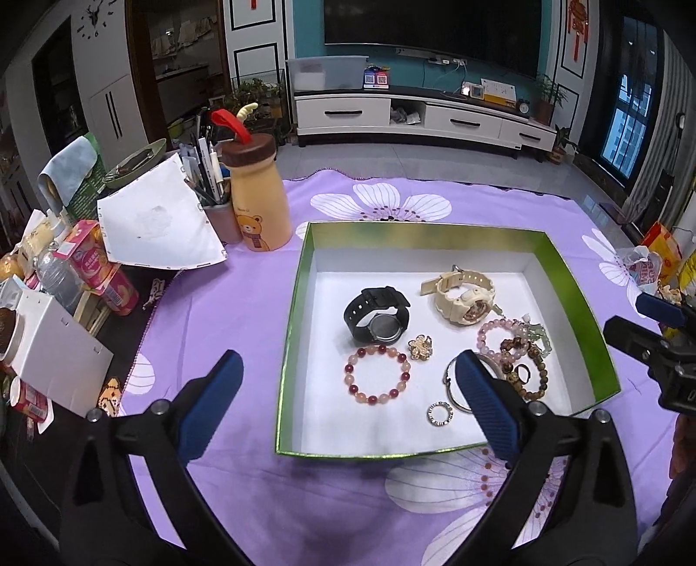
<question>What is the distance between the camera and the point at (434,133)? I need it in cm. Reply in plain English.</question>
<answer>In this image, the depth of the point at (434,133) is roughly 158.6 cm.</answer>
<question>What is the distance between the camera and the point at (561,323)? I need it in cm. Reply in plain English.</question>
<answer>In this image, the depth of the point at (561,323) is roughly 22.2 cm.</answer>
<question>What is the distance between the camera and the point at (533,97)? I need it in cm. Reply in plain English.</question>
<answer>In this image, the depth of the point at (533,97) is roughly 147.3 cm.</answer>
